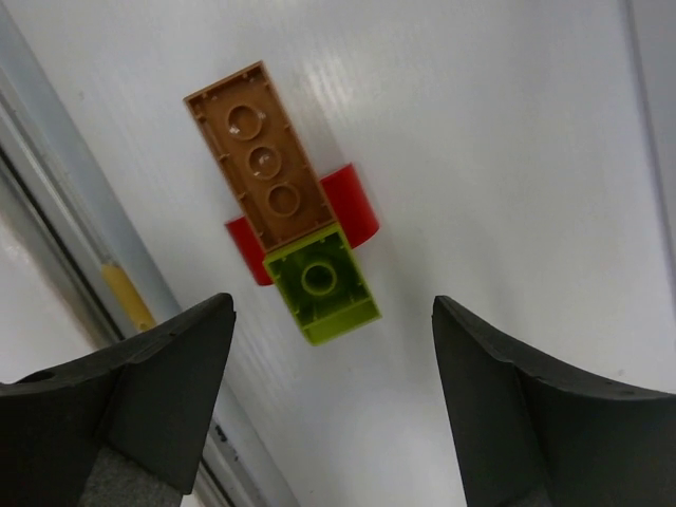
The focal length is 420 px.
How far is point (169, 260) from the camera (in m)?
0.192
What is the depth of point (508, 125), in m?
0.187
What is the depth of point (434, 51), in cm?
17.6
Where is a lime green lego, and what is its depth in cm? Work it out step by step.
Pixel: (315, 274)
Edge pixels: (286, 302), (358, 269)
Apparent size = √((358 - 286)² + (302 - 269)²) = 79 px
Actual size ≈ 3.0 cm
Depth = focal length · actual size / apparent size = 420 · 3.0 / 79 = 15.9 cm
